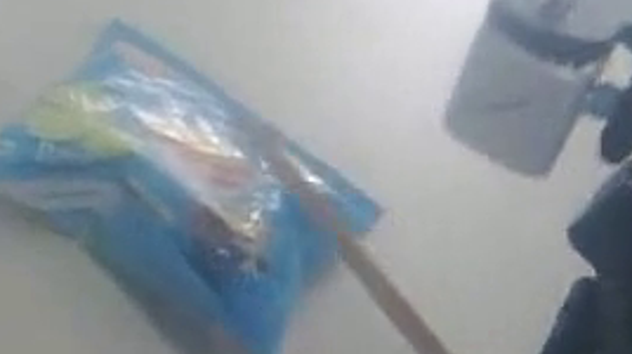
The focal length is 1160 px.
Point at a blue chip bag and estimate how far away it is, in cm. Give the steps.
Location: (135, 154)
Edge pixels: (41, 99), (315, 274)
Size in the image = √((315 − 41)² + (274 − 99)²) = 325 px
Physical size ≈ 11.3 cm
Distance from the camera = focal length × physical size / size in the image = 1160 × 11.3 / 325 = 40.3 cm
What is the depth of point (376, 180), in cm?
47.8
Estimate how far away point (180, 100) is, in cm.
40.6
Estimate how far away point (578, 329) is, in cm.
29.5
